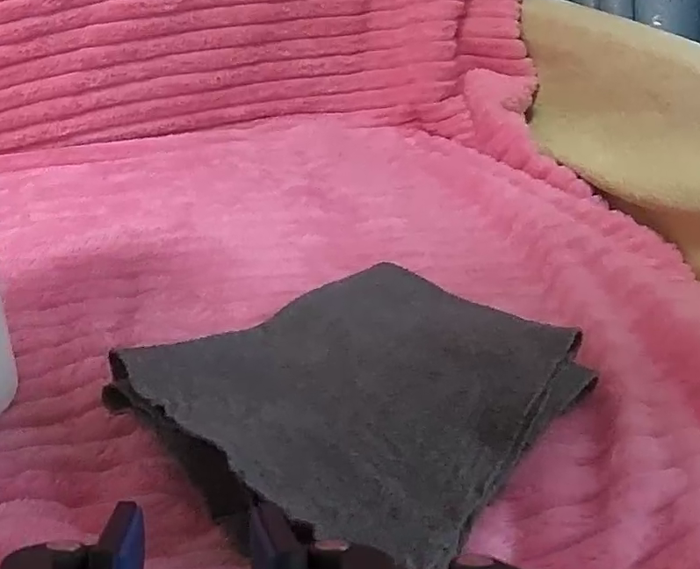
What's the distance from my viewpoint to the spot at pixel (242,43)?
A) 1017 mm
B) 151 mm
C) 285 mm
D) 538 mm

D

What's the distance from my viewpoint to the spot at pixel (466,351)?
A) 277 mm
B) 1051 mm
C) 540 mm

A

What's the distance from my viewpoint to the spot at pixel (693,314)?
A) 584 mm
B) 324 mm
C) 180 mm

B

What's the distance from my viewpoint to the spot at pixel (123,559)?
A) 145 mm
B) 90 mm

B

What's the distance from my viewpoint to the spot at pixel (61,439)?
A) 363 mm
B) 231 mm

B

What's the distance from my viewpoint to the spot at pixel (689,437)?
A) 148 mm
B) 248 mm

B

